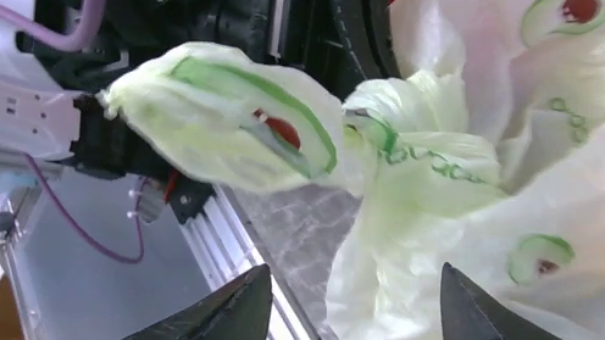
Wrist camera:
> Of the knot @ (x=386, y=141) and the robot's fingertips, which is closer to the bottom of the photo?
the robot's fingertips
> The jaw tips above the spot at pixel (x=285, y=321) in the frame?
yes
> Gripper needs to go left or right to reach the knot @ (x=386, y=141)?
right
